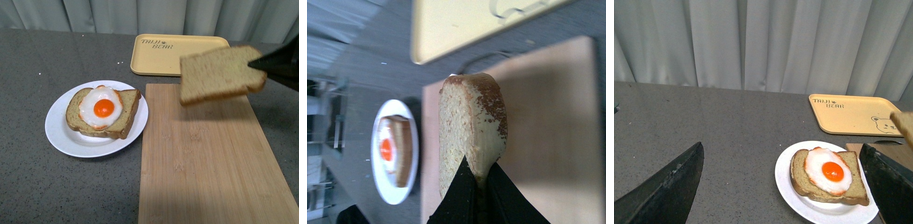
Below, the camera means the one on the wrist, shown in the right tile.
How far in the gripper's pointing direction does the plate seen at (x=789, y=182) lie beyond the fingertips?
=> about 0.172 m
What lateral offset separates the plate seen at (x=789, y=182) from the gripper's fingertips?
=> right: 0.042 m
